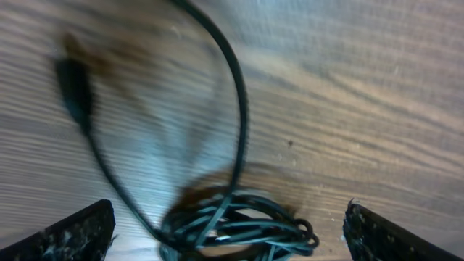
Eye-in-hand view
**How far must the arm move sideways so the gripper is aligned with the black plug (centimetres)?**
left: 8.5 cm

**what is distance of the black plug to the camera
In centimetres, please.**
12.4 cm

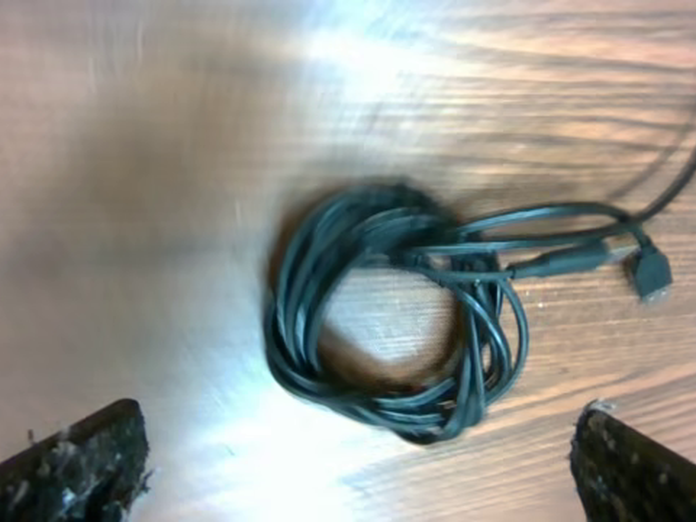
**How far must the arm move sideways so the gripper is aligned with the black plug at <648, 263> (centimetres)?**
right: 13.5 cm

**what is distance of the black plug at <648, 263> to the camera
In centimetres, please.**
22.3 cm

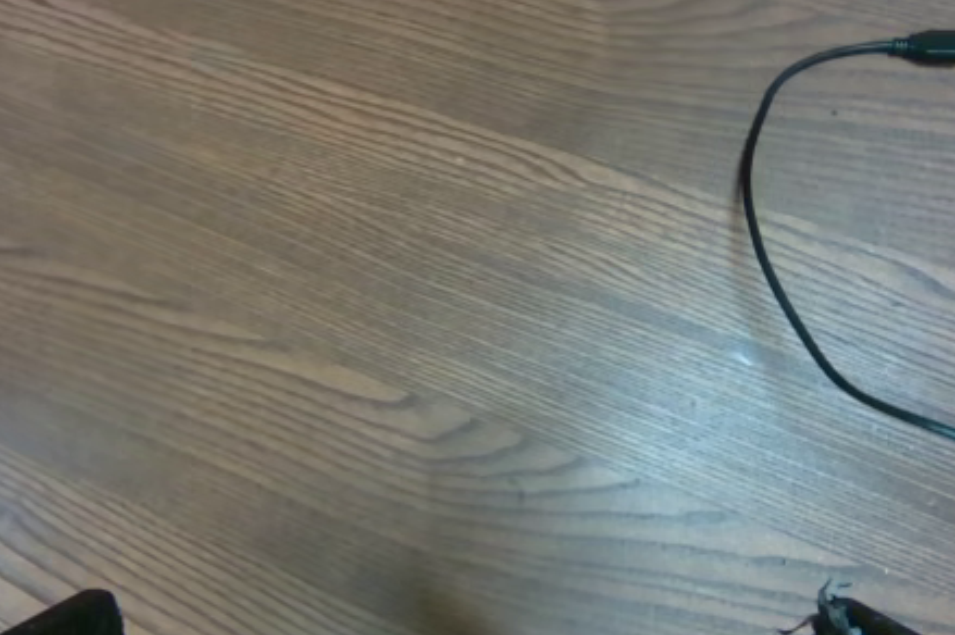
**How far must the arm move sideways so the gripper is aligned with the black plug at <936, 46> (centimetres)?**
right: 25.2 cm

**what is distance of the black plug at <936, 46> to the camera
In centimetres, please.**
38.1 cm

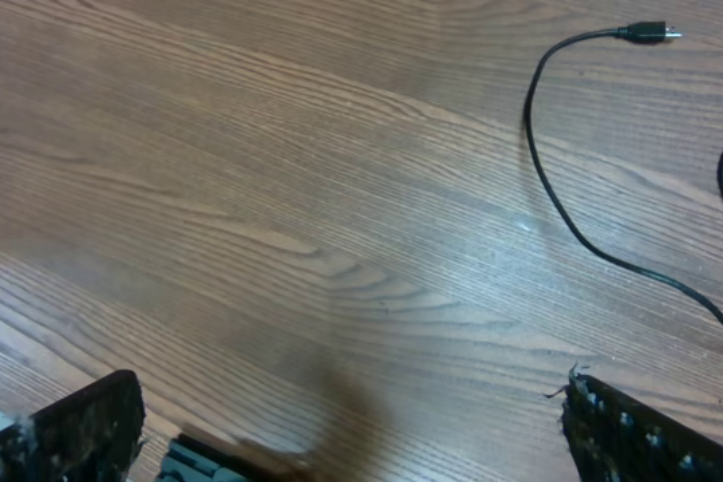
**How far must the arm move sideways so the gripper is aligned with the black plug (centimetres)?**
right: 25.2 cm

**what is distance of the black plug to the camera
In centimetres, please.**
37.7 cm

